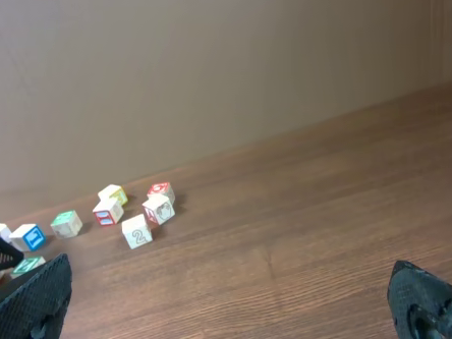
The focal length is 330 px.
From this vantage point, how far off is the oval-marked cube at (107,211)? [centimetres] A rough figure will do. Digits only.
50
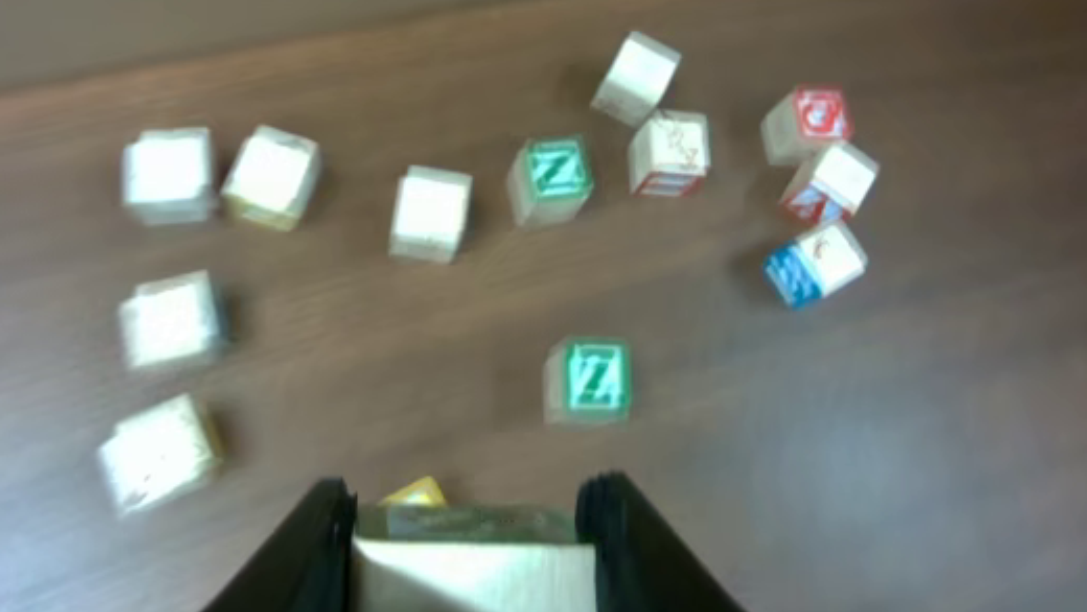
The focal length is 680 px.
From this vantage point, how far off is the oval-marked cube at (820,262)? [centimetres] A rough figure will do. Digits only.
33
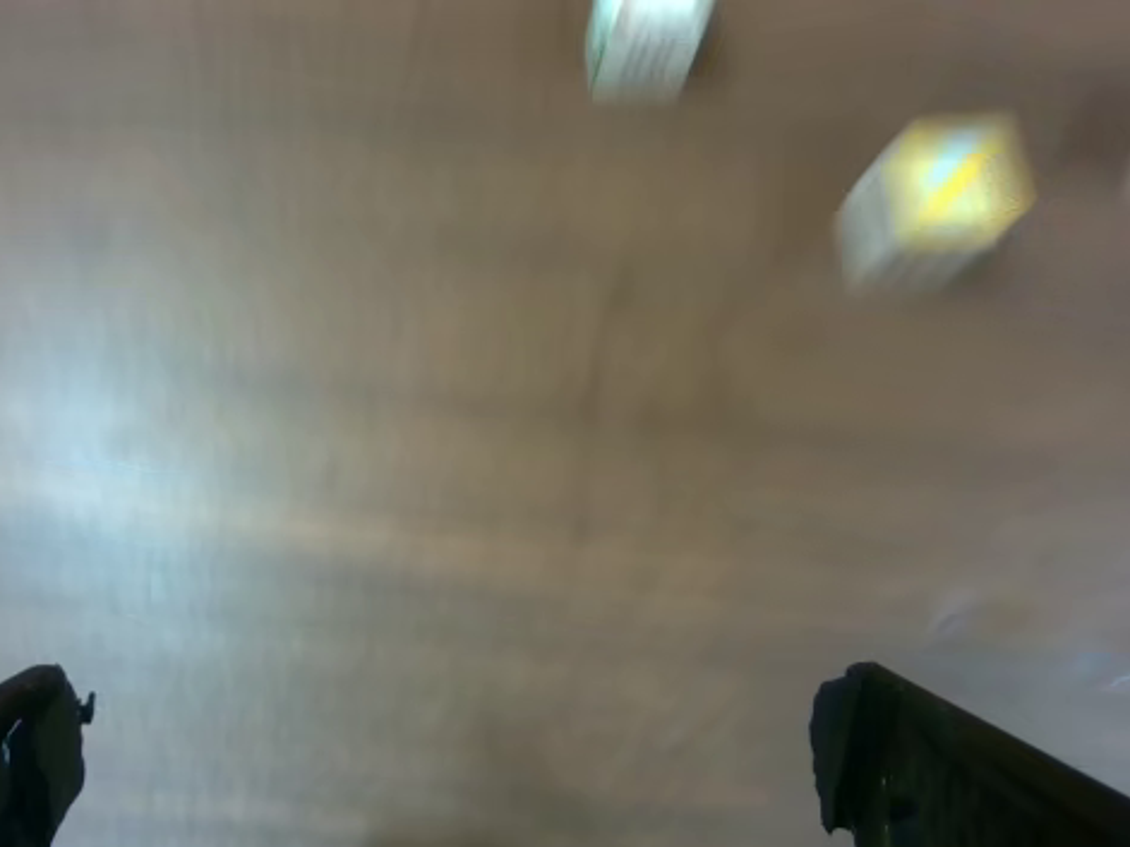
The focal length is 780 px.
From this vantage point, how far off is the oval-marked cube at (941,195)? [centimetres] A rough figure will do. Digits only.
21
